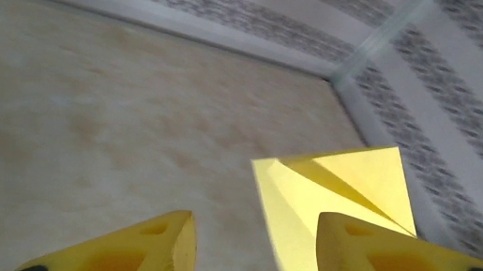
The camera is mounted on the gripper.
lateral correction for the paper plane at pixel column 335, row 190: right
